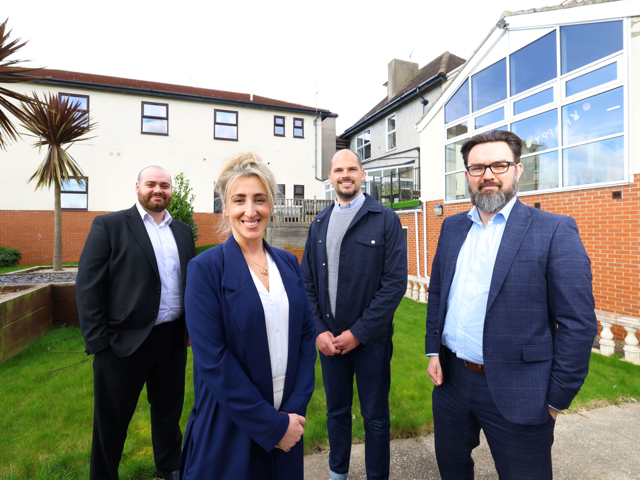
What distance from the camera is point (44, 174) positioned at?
835 centimetres

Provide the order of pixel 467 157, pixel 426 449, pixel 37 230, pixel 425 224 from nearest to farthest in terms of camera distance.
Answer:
pixel 467 157, pixel 426 449, pixel 425 224, pixel 37 230

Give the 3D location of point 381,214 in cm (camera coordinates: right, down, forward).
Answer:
(48, -20, 267)

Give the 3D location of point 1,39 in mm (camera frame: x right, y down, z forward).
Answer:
(-4395, -2761, 4637)

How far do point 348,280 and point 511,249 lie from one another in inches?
44.5

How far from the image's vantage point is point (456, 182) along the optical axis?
10060 mm

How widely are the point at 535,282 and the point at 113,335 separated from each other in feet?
8.37

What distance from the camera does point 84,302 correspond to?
226cm

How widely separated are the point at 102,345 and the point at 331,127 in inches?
843

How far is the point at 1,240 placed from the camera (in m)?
13.9

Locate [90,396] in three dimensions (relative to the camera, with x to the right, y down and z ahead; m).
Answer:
(-2.42, 1.65, 3.57)

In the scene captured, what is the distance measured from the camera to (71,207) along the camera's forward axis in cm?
1483

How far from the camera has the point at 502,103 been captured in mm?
8466

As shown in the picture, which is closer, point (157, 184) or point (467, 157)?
point (467, 157)

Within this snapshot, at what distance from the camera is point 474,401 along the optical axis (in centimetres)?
185

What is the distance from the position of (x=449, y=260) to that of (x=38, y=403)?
409cm

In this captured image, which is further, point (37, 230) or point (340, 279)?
point (37, 230)

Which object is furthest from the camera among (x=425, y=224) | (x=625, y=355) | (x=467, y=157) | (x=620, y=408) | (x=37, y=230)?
(x=37, y=230)

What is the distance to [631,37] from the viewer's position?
19.0ft

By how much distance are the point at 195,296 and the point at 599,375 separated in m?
5.12

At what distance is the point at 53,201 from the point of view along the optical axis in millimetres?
14550

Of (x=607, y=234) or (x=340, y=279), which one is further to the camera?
(x=607, y=234)

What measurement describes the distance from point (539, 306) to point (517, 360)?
29 cm
